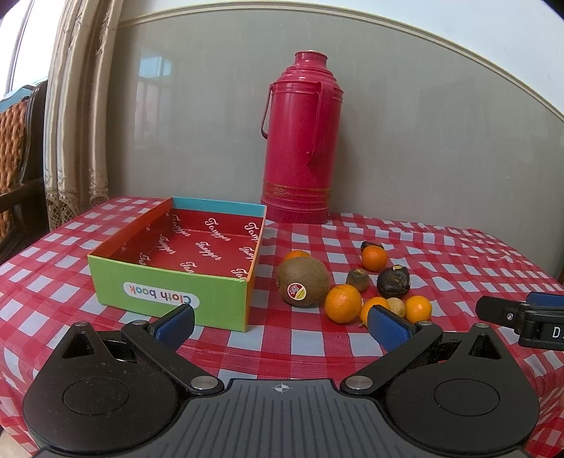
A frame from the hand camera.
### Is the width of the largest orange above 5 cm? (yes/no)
no

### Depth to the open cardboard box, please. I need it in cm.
21.1 cm

